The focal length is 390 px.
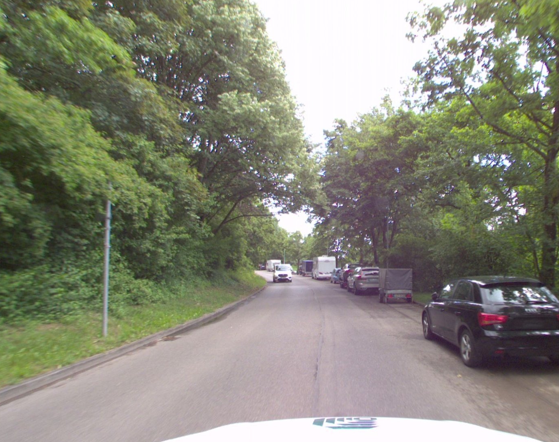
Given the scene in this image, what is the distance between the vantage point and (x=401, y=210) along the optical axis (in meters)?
27.8

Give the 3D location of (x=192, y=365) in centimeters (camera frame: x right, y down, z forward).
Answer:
(-138, 235, 654)

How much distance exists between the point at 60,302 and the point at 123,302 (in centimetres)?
239

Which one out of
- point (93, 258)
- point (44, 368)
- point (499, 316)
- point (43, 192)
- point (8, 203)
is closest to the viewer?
point (499, 316)

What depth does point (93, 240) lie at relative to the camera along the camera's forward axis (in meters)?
9.86

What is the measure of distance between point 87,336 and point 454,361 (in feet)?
21.6

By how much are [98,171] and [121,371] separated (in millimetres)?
4110

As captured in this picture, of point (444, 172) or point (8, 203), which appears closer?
point (8, 203)

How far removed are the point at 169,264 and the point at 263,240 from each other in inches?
1113

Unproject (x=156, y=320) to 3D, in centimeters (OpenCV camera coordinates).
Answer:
(-300, 251, 1023)

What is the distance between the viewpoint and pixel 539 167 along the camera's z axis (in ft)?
30.8

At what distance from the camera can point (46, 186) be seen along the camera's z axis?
903 cm

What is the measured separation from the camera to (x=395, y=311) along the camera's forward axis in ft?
44.3

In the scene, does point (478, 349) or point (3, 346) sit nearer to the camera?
point (478, 349)

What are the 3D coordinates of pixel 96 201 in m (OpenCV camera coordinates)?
(-3.41, -0.30, 8.27)

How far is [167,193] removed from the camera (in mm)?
12441

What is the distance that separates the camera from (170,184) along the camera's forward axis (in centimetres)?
1235

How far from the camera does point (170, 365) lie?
21.4 ft

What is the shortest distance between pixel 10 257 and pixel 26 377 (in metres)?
3.51

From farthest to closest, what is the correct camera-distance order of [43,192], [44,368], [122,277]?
[122,277]
[43,192]
[44,368]

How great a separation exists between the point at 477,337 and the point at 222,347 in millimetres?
4898

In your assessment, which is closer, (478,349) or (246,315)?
(478,349)

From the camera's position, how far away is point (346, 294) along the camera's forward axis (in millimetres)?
22798
